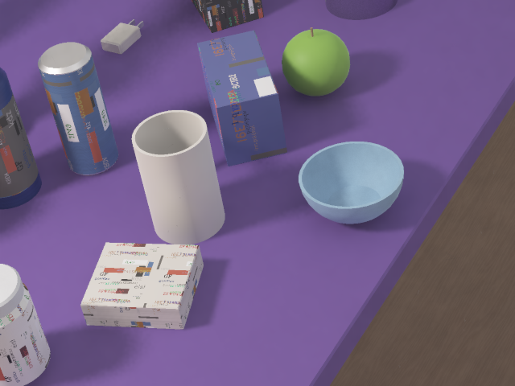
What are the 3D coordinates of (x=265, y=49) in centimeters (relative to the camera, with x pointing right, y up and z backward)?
(1.0, 16.4, -137.7)

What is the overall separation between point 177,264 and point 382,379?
3.938ft

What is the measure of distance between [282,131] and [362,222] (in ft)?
0.483

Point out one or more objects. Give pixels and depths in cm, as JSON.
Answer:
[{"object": "bowl", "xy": [352, 181], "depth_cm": 116.6}, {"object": "plug", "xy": [121, 37], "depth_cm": 141.0}]

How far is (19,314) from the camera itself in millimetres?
986

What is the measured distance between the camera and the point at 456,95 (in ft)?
4.135

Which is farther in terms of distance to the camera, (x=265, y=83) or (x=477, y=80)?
(x=477, y=80)

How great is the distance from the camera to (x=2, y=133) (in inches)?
45.91

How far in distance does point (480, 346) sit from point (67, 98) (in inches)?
50.22

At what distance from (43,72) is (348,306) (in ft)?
1.233

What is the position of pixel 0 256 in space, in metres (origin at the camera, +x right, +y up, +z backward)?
(-0.248, -0.061, -1.165)

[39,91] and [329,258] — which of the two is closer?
[329,258]

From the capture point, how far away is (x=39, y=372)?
1.027 metres

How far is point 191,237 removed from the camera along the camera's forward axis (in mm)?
1134

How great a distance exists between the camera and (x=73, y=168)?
123.9 centimetres

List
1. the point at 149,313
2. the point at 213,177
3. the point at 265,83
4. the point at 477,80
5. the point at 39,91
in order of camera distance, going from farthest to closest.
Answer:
1. the point at 39,91
2. the point at 477,80
3. the point at 265,83
4. the point at 213,177
5. the point at 149,313

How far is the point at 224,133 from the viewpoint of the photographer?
119.4cm

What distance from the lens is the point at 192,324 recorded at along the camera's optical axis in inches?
41.68
